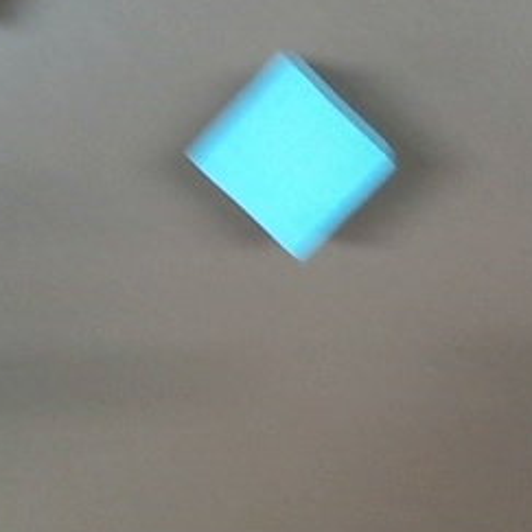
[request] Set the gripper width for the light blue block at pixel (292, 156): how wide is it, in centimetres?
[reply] It's about 6.7 cm across.
